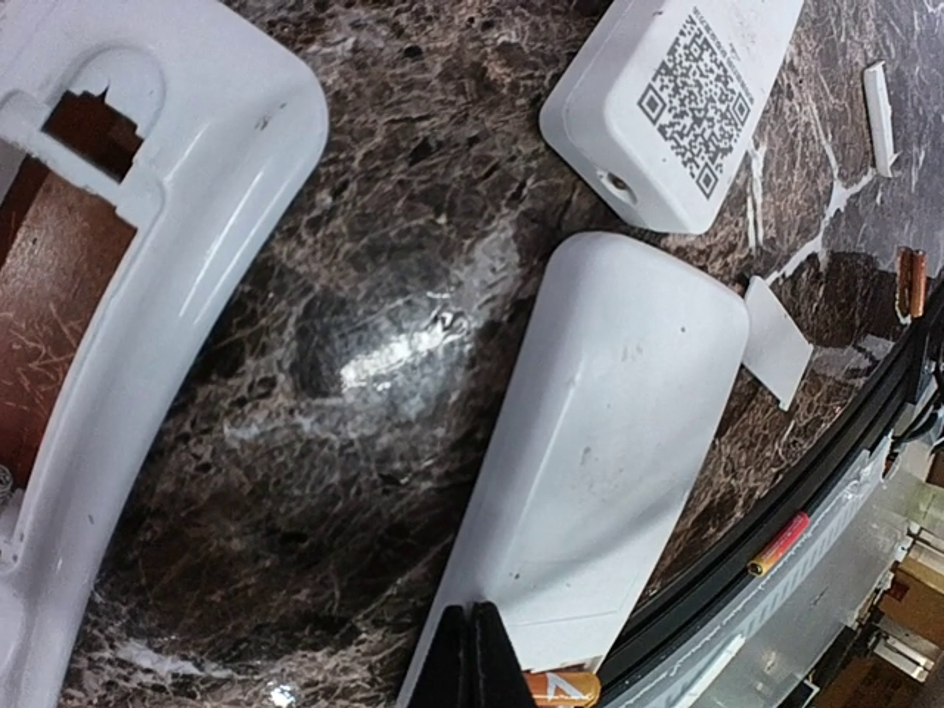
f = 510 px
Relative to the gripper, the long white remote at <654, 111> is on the right.
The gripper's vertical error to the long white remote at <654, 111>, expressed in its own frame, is nine centimetres up.
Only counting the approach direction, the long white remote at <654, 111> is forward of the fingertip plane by two centimetres.
